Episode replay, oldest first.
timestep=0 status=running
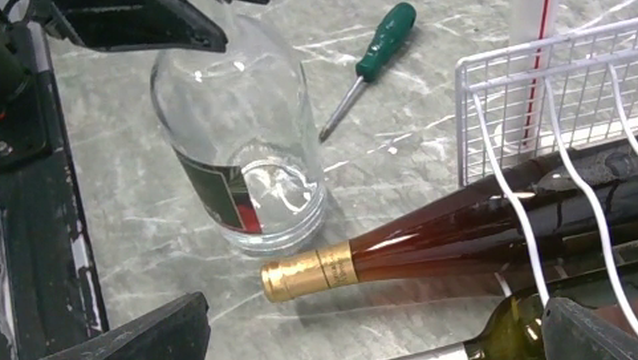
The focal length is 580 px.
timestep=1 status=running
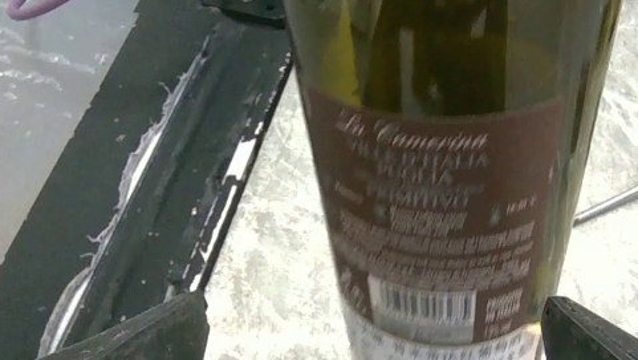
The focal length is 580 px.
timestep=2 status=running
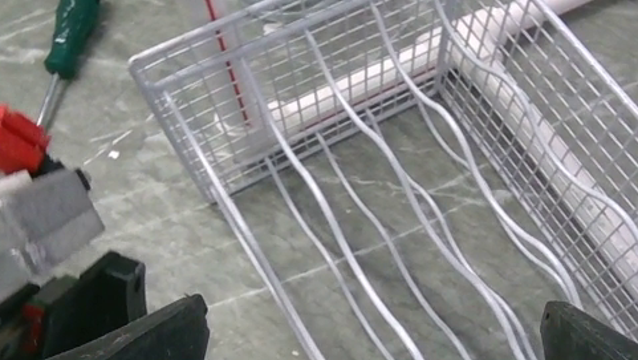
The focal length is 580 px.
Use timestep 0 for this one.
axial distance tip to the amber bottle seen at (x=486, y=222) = 161 millimetres.
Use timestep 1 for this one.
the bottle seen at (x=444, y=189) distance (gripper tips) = 42 millimetres.
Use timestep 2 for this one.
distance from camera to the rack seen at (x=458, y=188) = 424 millimetres.
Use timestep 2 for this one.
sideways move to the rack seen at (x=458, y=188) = Right by 52 millimetres.
